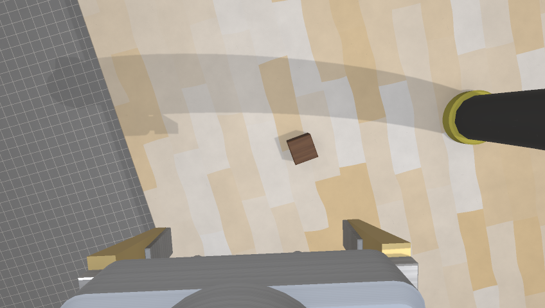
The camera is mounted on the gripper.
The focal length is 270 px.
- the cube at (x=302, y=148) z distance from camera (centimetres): 43.7
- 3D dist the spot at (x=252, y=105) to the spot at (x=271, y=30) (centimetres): 12.5
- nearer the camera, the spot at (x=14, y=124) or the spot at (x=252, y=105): spot at (x=252, y=105)
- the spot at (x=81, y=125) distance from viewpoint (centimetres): 123.5
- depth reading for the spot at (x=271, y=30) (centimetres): 44.9
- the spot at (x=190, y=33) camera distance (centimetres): 45.0
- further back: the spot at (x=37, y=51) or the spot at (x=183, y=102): spot at (x=37, y=51)
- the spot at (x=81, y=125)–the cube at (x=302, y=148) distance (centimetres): 122.1
